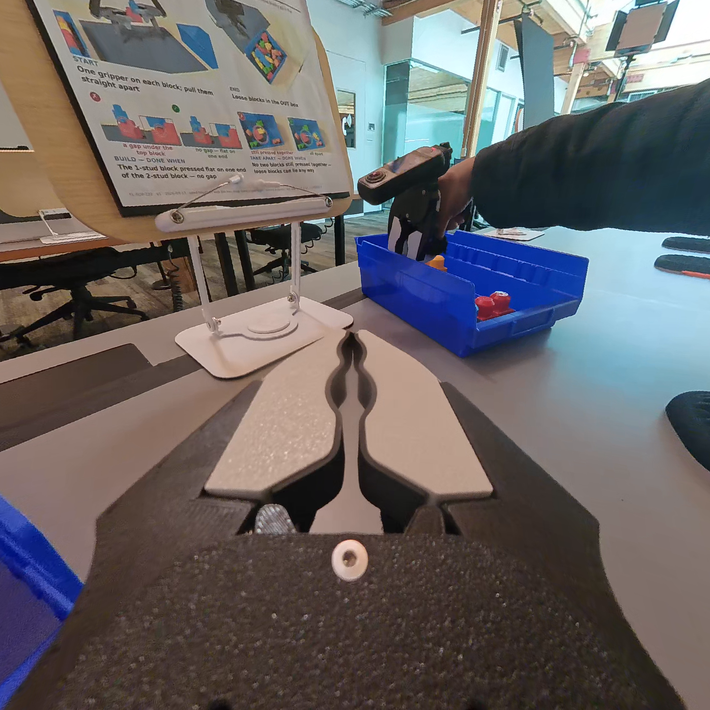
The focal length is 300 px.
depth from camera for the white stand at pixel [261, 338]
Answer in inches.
16.2 inches

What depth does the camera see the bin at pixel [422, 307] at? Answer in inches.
16.1 inches

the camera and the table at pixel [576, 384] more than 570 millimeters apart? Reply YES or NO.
NO

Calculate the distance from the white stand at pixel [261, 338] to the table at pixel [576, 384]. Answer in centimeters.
38.9 centimeters

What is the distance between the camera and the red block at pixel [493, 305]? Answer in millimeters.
390 millimeters

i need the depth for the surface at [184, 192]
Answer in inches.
11.8 inches

